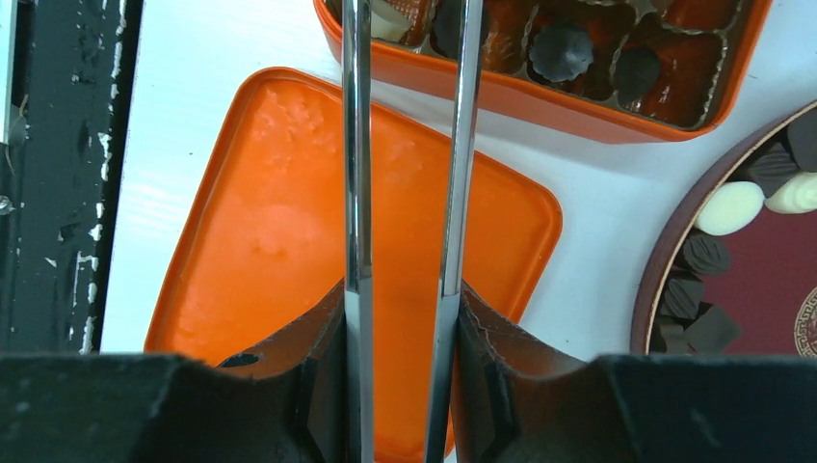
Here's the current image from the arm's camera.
Q: A cursor meant for the gold emblem was placed on the orange lid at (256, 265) by mistake. Which direction, as seen in this photo, corrects it: left or right?
A: right
Q: If the orange lid slides right in the image, does the sideways gap between it and the gold emblem get smaller?
A: yes
